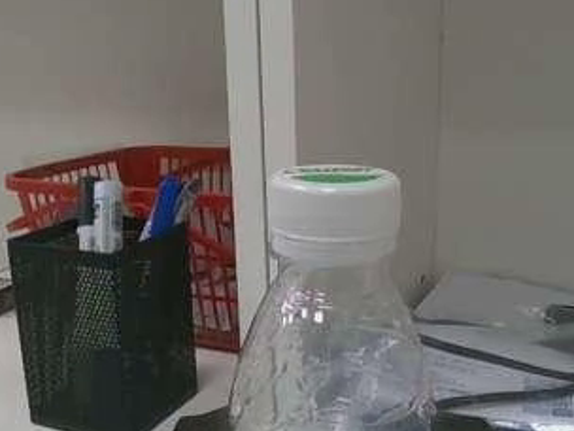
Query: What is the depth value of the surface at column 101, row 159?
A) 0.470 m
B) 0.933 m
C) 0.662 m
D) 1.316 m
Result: C)
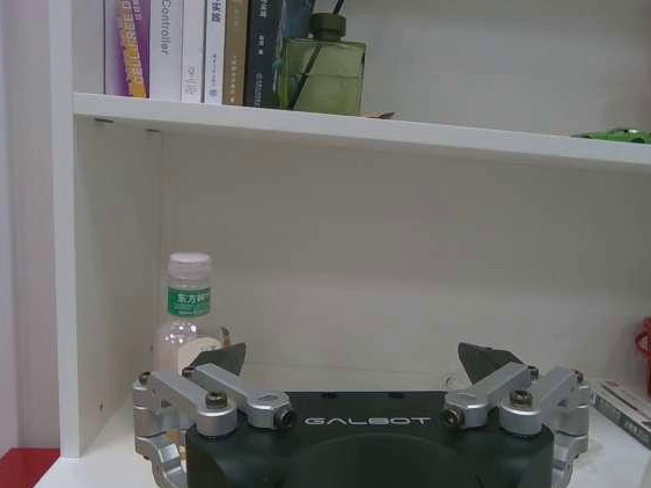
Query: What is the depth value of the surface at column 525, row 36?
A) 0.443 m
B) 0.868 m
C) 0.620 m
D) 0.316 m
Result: C)
